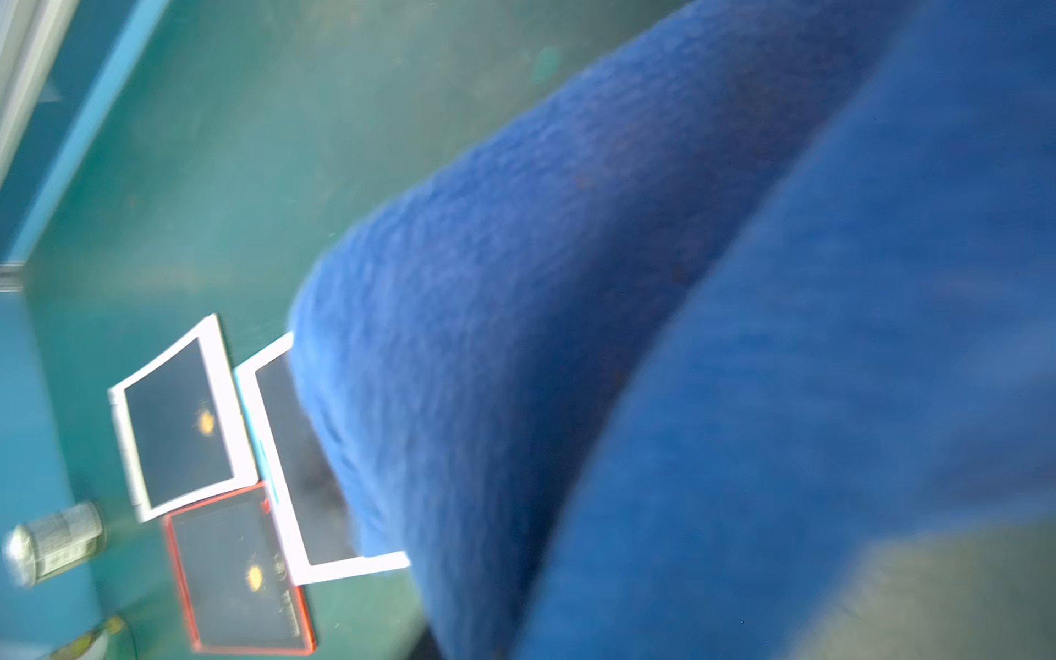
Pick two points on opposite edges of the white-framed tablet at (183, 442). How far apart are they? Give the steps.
Physical size ≈ 15.5 cm
Edges: (160, 354), (198, 500)
Apparent size = √((198 - 160)² + (500 - 354)²) = 151 px
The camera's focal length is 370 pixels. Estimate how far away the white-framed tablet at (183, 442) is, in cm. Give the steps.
Depth = focal length × physical size / apparent size = 370 × 15.5 / 151 = 38.0 cm
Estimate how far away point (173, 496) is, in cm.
41.3
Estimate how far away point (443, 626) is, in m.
0.06
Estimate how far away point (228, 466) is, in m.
0.36
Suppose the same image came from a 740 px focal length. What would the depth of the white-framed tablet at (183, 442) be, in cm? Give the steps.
Depth = focal length × physical size / apparent size = 740 × 15.5 / 151 = 76.0 cm
